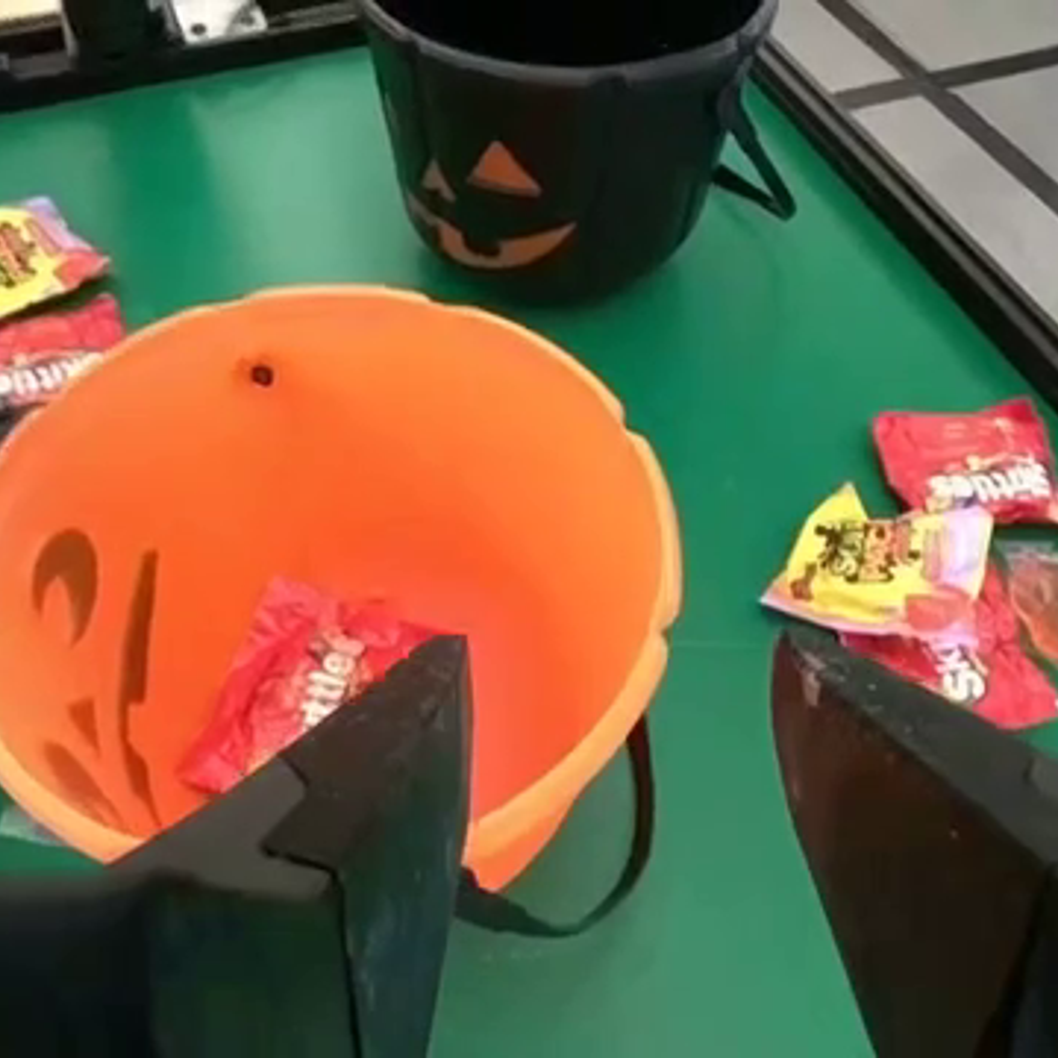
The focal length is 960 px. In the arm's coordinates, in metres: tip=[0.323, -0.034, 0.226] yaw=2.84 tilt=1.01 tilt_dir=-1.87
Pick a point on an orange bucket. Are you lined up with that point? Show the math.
Orange bucket: at (321, 559)
Spot straight below the gripper: (561, 1036)
Gap right in the image ≈ -0.086 m
Gap up in the image ≈ 0.151 m
Image right, in the arm's axes = (cos(yaw), sin(yaw)) = (cos(2.84), sin(2.84)) = (-0.955, 0.297)
Image up, in the arm's axes = (-sin(yaw), cos(yaw)) = (-0.297, -0.955)
Move = gap right × image right + gap up × image up = -0.086 × (-0.955, 0.297) + 0.151 × (-0.297, -0.955) = (0.037, -0.170) m
New position = tip + move = (0.323, -0.034) + (0.037, -0.170) = (0.360, -0.204) m
Length of the move = √(0.037² + (-0.170)²) = 0.174 m
Lined up (within 0.02 m)? 0.174 ≥ 0.02, so no
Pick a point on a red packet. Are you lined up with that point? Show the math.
Red packet: at (307, 677)
Spot straight below the gripper: (561, 1036)
Gap right in the image ≈ -0.089 m
Gap up in the image ≈ 0.113 m
Image right, in the arm's axes = (cos(yaw), sin(yaw)) = (cos(2.84), sin(2.84)) = (-0.955, 0.297)
Image up, in the arm's axes = (-sin(yaw), cos(yaw)) = (-0.297, -0.955)
Move = gap right × image right + gap up × image up = -0.089 × (-0.955, 0.297) + 0.113 × (-0.297, -0.955) = (0.051, -0.134) m
New position = tip + move = (0.323, -0.034) + (0.051, -0.134) = (0.374, -0.168) m
Length of the move = √(0.051² + (-0.134)²) = 0.143 m
Lined up (within 0.02 m)? 0.143 ≥ 0.02, so no
